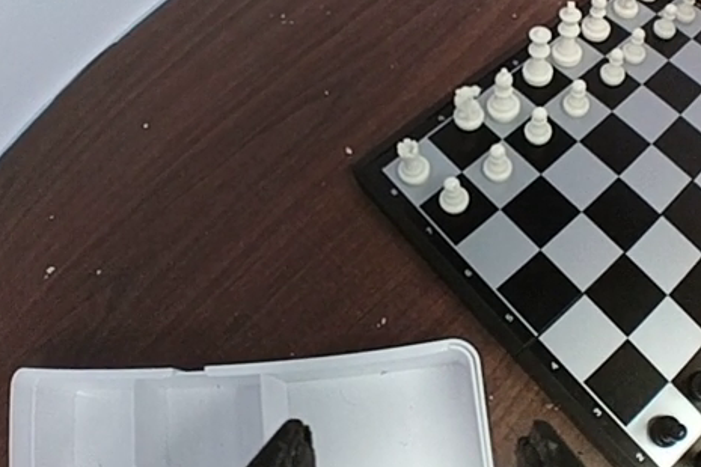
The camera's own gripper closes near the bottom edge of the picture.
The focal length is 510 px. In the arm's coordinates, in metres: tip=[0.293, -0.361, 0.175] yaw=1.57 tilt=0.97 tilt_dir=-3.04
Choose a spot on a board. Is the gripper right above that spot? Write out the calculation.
Board: at (632, 243)
Spot straight below the gripper: (462, 450)
Error right in the image ≈ 0.095 m
Error up in the image ≈ 0.099 m
Image right, in the arm's axes = (cos(yaw), sin(yaw)) = (cos(1.57), sin(1.57)) = (0.001, 1.000)
Image up, in the arm's axes = (-sin(yaw), cos(yaw)) = (-1.000, 0.001)
Move = error right * image right + error up * image up = 0.095 * (0.001, 1.000) + 0.099 * (-1.000, 0.001) = (-0.099, 0.095) m
Target = tip + move = (0.293, -0.361) + (-0.099, 0.095) = (0.194, -0.266) m
Length of the move = sqrt((-0.099)^2 + 0.095^2) = 0.137 m
Lined up (within 0.02 m)? 0.137 >= 0.02, so no
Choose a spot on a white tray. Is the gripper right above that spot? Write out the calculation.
White tray: at (113, 448)
Spot straight below the gripper: (462, 450)
Error right in the image ≈ -0.211 m
Error up in the image ≈ -0.018 m
Image right, in the arm's axes = (cos(yaw), sin(yaw)) = (cos(1.57), sin(1.57)) = (0.001, 1.000)
Image up, in the arm's axes = (-sin(yaw), cos(yaw)) = (-1.000, 0.001)
Move = error right * image right + error up * image up = -0.211 * (0.001, 1.000) + (-0.018) * (-1.000, 0.001) = (0.018, -0.211) m
Target = tip + move = (0.293, -0.361) + (0.018, -0.211) = (0.311, -0.572) m
Length of the move = sqrt(0.018^2 + (-0.211)^2) = 0.212 m
Lined up (within 0.02 m)? 0.212 >= 0.02, so no
